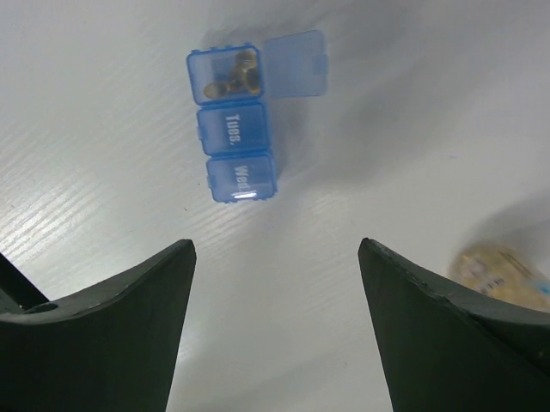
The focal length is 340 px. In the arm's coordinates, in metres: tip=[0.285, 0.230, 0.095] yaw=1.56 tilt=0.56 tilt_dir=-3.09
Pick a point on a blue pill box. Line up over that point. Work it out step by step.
Blue pill box: at (247, 176)
Where the gripper would land: (280, 190)
Offset right in the image ~ -0.018 m
Offset up in the image ~ 0.015 m
Image right, in the arm's axes = (cos(yaw), sin(yaw)) = (cos(1.56), sin(1.56)) = (0.011, 1.000)
Image up, in the arm's axes = (-sin(yaw), cos(yaw)) = (-1.000, 0.011)
Move = offset right * image right + offset up * image up = -0.018 * (0.011, 1.000) + 0.015 * (-1.000, 0.011) = (-0.015, -0.018) m
Goal = tip + move = (0.285, 0.230) + (-0.015, -0.018) = (0.270, 0.212) m
Length of the move = sqrt((-0.015)**2 + (-0.018)**2) = 0.023 m
Lined up before the move (within 0.02 m)? 0.023 >= 0.02, so no
